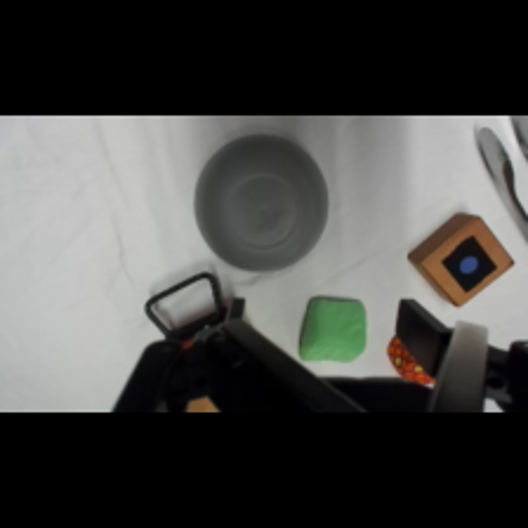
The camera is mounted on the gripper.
From this photo, how wide is the grey bowl? about 153 mm
Need the farther of the grey bowl and the block seen at (x=460, y=260) from the camera. the block
